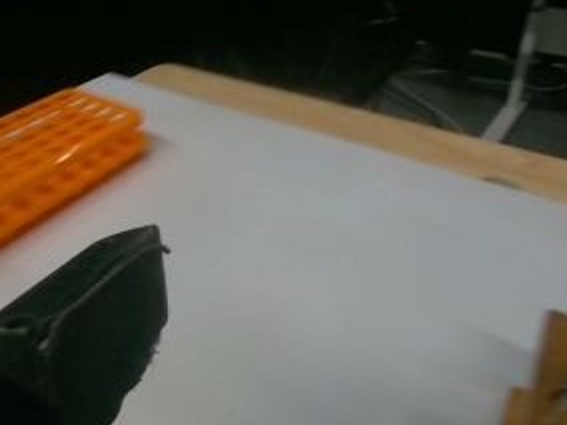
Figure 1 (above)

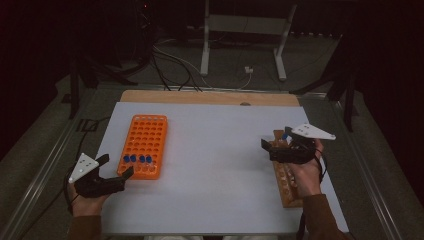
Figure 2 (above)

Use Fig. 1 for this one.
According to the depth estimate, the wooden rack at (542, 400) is 151 millimetres from the camera.
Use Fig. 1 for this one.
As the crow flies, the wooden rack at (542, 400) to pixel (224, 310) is 206 millimetres.
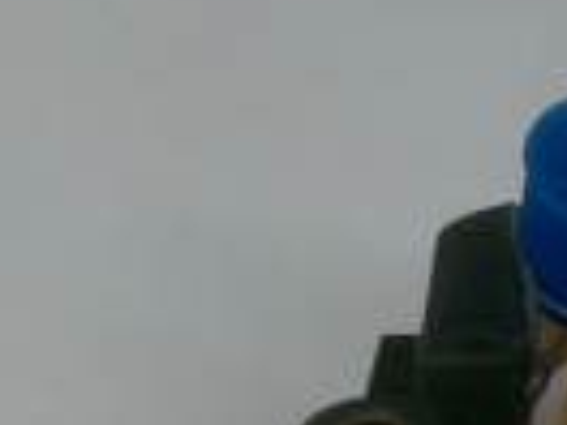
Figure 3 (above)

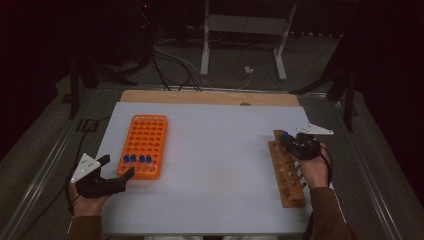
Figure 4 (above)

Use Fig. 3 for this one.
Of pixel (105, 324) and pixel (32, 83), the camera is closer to pixel (105, 324).
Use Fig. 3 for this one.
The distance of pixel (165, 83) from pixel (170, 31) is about 23 millimetres.
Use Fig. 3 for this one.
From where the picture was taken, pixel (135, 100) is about 286 millimetres away.
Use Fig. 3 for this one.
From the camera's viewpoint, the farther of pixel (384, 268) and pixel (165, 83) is pixel (165, 83).
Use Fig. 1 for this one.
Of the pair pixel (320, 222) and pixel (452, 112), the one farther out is pixel (452, 112).
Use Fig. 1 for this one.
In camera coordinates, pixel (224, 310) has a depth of 306 millimetres.
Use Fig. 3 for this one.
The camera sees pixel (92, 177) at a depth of 269 millimetres.
